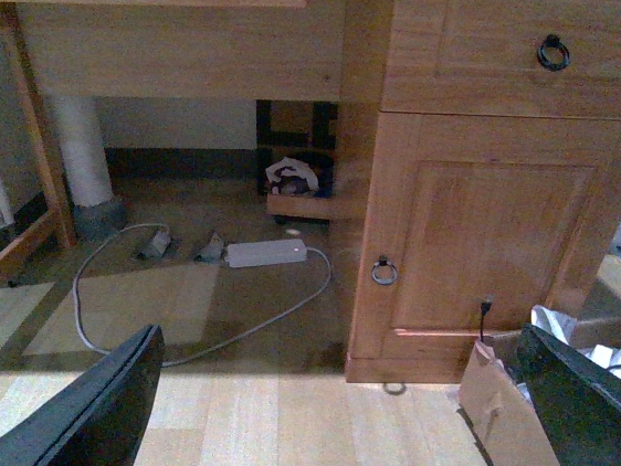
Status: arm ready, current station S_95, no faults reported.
Determine the distance from the surface at <2, 40> to the cupboard door located at <483, 234>.
110.6 cm.
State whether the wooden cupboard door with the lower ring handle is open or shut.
The cupboard door is shut.
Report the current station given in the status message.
The current station is S_95.
What's the depth of the surface at <227, 336> in this frame?
93.6 cm.
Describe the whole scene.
A wooden piece of furniture with ring handles stands on a light wood floor, with an open space beneath its left side. In that space a pale power strip and its long cable lie on the floor, and a container holding a crumpled light cloth sits further back. A brown cardboard box with white material in it is at the lower right, and dark gripper fingers show at both lower corners.
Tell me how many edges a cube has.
Twelve edges
Which is at a greater distance from the camera, the surface at <2, 40> or the cupboard door located at <483, 234>?
The surface at <2, 40>.
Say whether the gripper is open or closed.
Wide open
